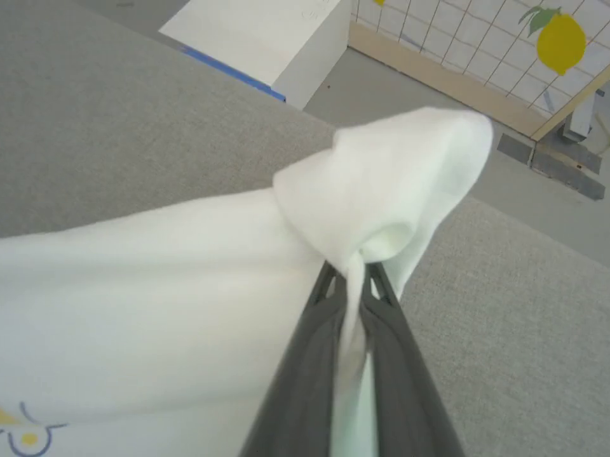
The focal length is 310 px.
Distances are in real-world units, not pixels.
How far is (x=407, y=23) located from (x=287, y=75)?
0.883ft

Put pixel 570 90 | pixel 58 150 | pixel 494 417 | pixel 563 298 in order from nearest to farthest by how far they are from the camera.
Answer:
pixel 494 417, pixel 563 298, pixel 58 150, pixel 570 90

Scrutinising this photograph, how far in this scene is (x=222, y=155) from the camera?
20.8cm

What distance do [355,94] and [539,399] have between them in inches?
25.42

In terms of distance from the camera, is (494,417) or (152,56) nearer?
(494,417)

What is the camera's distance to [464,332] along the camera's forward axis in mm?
168

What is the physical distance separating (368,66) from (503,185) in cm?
39.4

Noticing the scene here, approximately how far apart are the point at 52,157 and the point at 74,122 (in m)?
0.028

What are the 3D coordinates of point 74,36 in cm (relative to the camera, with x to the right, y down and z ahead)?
(-17.5, -14.6, 24.7)

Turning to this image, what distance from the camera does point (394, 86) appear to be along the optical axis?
0.674 metres

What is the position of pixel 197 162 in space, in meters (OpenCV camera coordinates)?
(-0.067, -0.041, 0.205)

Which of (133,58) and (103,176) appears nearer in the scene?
(103,176)

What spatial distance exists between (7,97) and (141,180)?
0.120 metres

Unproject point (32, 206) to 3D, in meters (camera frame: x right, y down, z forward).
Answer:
(-0.155, -0.013, 0.191)

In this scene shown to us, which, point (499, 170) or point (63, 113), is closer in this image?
point (63, 113)

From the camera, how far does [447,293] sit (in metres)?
0.177

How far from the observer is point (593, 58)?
1.431 feet

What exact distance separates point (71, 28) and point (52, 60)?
3.8 cm

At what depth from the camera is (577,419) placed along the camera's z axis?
0.153 m

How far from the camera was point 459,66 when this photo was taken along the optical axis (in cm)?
58.4

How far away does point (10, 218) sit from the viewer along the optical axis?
0.618 feet

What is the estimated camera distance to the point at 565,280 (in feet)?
0.613

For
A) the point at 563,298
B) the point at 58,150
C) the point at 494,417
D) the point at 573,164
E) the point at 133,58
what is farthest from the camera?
the point at 573,164
